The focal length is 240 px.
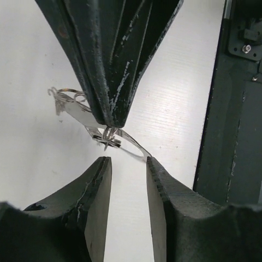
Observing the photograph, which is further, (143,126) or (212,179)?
(212,179)

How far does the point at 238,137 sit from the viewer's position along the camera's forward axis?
0.424 m

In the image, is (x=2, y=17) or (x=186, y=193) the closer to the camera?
(x=186, y=193)

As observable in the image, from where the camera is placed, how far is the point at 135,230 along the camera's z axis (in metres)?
0.388

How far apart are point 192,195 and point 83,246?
0.042 m

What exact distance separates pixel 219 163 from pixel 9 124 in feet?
1.143

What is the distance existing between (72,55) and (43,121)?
274 millimetres

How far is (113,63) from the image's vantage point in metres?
0.107

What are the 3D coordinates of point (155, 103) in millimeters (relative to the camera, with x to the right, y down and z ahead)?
(40, -44, 391)

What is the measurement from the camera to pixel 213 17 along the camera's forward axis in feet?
1.346

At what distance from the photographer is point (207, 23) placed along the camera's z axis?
1.339 feet

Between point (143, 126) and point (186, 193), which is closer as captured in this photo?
point (186, 193)

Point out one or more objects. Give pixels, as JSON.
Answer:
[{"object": "wire", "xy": [110, 134]}]

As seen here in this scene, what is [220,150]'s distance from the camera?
0.417 metres

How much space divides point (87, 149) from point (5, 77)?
159mm

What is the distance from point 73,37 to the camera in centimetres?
9.5

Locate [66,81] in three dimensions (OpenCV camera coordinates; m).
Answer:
(-0.099, -0.075, 0.362)

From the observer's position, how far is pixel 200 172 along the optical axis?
16.13 inches
